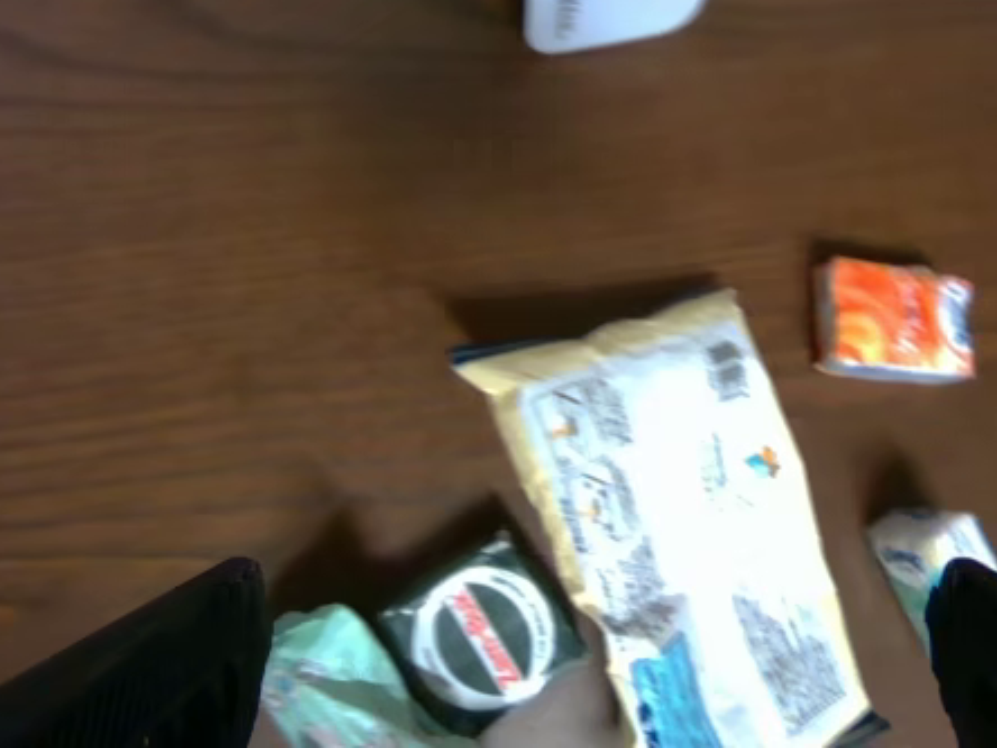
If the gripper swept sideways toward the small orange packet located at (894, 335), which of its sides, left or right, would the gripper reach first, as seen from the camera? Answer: left
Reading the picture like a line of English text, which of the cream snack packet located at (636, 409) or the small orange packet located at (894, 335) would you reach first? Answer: the cream snack packet
